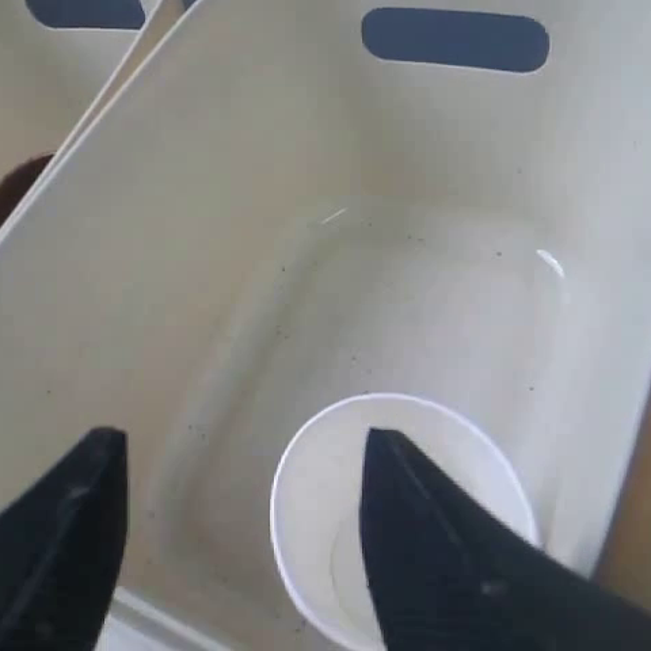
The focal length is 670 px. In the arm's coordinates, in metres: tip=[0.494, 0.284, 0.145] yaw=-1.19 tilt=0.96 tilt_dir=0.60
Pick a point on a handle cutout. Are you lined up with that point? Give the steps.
Handle cutout: at (467, 40)
Spot straight below the gripper: (336, 576)
Error right in the image ≈ 0.068 m
Error up in the image ≈ 0.192 m
Image right, in the arm's axes = (cos(yaw), sin(yaw)) = (cos(-1.19), sin(-1.19)) = (0.372, -0.928)
Image up, in the arm's axes = (-sin(yaw), cos(yaw)) = (0.928, 0.372)
Move = error right · image right + error up · image up = 0.068 · (0.372, -0.928) + 0.192 · (0.928, 0.372) = (0.203, 0.008) m
Goal = tip + move = (0.494, 0.284) + (0.203, 0.008) = (0.697, 0.292) m
Distance to move = √(0.203² + 0.008²) = 0.203 m
Lined up (within 0.02 m)? 0.203 ≥ 0.02, so no
